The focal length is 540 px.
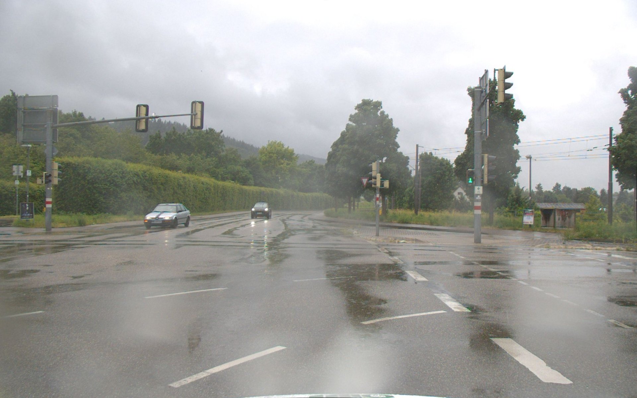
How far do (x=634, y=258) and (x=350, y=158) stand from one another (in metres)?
28.3

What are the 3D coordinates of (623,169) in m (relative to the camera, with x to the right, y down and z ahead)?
(16.59, -1.39, 29.60)

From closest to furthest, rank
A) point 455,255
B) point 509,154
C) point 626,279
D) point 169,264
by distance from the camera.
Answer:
1. point 626,279
2. point 169,264
3. point 455,255
4. point 509,154

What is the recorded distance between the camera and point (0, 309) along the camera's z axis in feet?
24.2

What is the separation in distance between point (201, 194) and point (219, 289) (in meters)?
53.1

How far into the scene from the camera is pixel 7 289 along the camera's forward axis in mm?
8995

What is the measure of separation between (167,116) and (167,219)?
6.40m

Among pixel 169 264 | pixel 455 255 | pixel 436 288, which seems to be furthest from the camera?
pixel 455 255

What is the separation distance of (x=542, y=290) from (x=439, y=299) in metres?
2.36

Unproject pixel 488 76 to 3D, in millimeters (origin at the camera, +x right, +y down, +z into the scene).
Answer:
(6630, -4583, 21605)

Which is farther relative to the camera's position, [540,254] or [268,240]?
[268,240]

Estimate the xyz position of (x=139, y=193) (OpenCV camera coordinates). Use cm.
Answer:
(-1441, -17, 4196)

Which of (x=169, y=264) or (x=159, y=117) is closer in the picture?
(x=169, y=264)

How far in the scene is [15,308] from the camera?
24.3 ft

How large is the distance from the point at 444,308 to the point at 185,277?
532cm

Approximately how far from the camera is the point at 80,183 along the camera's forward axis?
37.6 meters

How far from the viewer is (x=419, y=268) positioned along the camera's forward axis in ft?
40.0

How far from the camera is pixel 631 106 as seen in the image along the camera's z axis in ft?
102

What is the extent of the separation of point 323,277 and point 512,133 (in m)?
27.5

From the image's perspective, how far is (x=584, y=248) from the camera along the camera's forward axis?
1961 cm

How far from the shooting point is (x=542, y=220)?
34.2m

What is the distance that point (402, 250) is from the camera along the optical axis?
55.5 feet

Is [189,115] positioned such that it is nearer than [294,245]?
No
